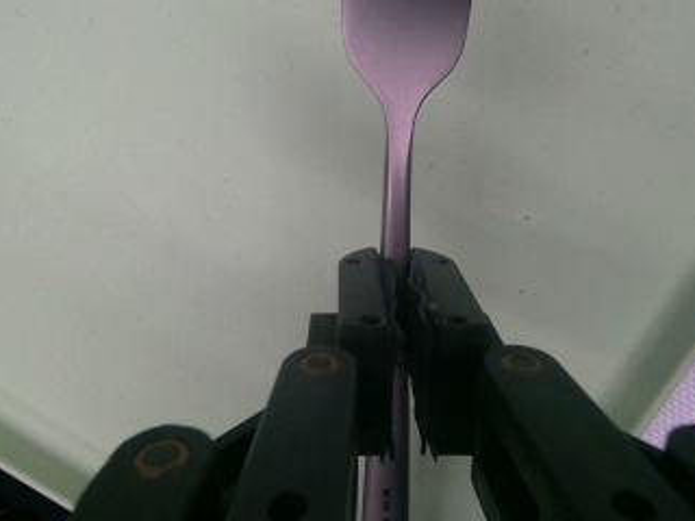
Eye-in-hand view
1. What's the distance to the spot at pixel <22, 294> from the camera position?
17.0cm.
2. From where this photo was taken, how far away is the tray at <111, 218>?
16.1cm.
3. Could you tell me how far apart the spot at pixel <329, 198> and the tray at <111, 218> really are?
7.6cm.
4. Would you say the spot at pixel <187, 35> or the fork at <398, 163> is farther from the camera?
The spot at pixel <187, 35>.
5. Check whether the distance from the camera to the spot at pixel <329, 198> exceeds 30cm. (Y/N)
N.
